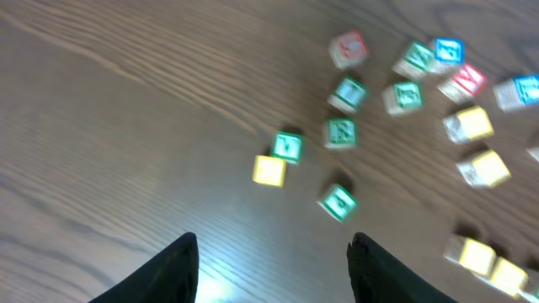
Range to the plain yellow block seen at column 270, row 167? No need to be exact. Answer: about 309 millimeters
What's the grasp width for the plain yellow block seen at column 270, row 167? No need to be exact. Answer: about 33 millimeters
